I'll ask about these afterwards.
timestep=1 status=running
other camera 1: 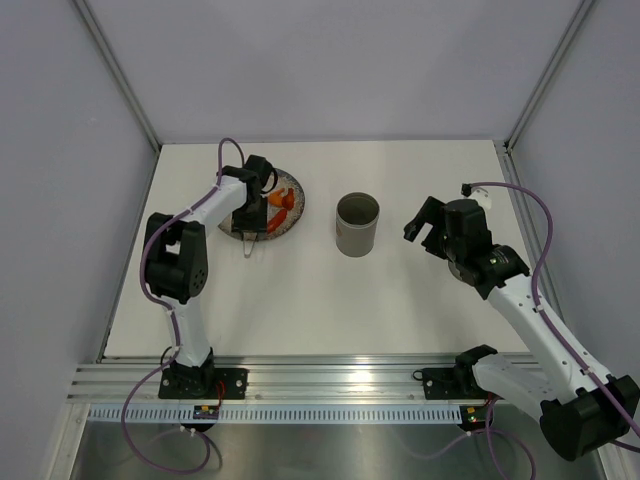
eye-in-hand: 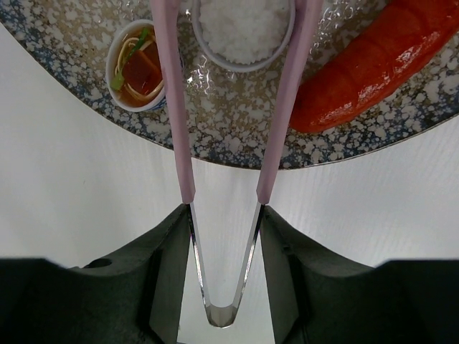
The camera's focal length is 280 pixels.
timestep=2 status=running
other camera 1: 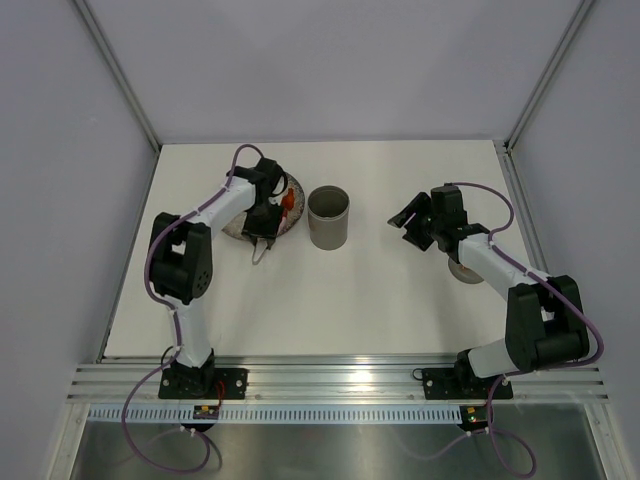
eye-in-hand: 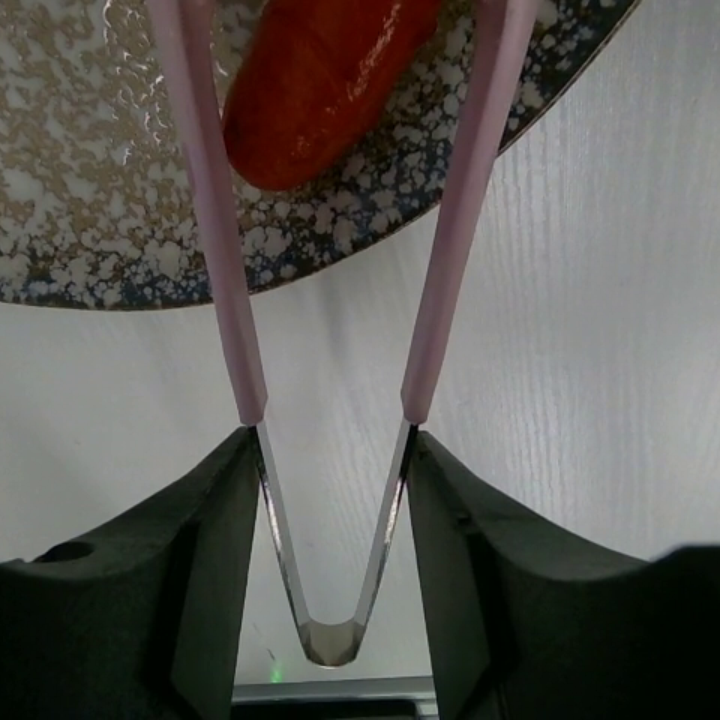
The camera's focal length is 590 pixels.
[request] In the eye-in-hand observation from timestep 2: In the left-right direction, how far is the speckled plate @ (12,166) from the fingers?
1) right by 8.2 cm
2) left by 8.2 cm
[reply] 2) left by 8.2 cm
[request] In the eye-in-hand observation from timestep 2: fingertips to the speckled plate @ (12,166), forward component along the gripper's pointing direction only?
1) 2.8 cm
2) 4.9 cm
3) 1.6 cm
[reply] 2) 4.9 cm
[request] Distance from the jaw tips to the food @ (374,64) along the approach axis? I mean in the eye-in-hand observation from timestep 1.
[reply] 2.6 cm
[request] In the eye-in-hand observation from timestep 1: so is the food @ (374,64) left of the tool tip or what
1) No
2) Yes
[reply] 1) No
